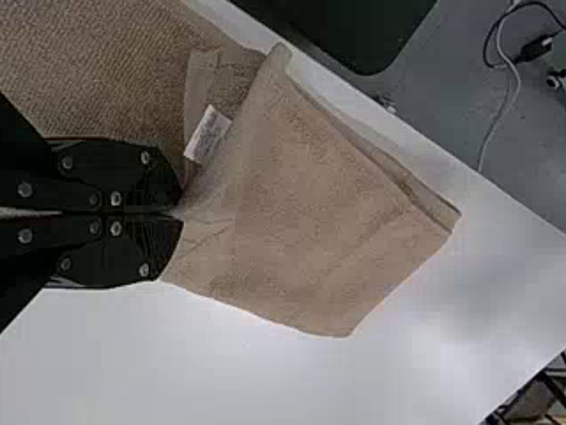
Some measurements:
### Work out which of point (211,282) and point (151,62) is closer to the camera.
(A) point (151,62)
(B) point (211,282)
A

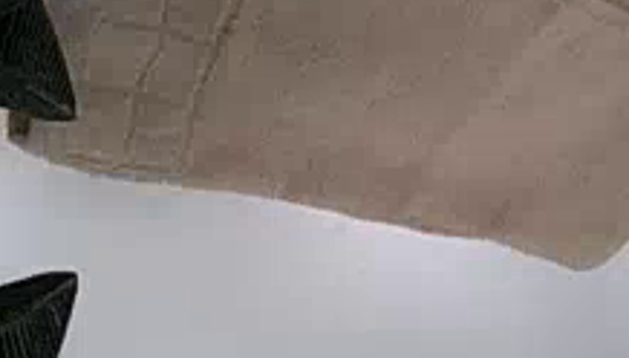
### Work out which of point (627,67) and point (313,298) is closer to the camera.
(A) point (313,298)
(B) point (627,67)
B

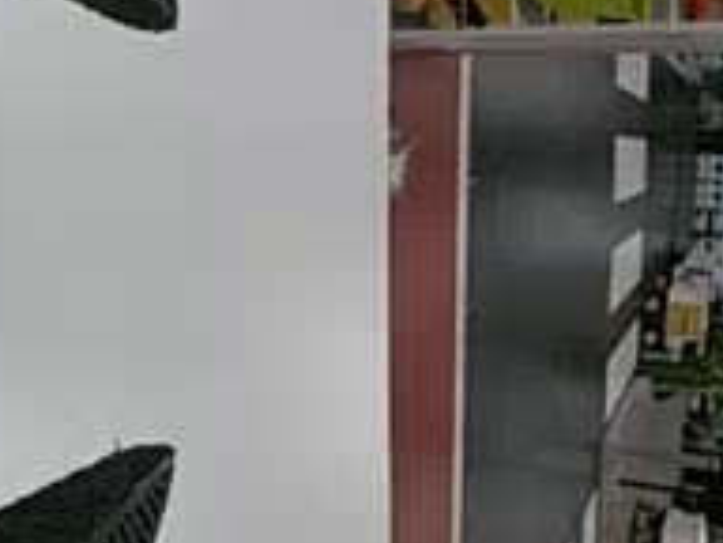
### Work out which of point (465,348) and point (687,164) is closer to the camera.
(A) point (687,164)
(B) point (465,348)
B

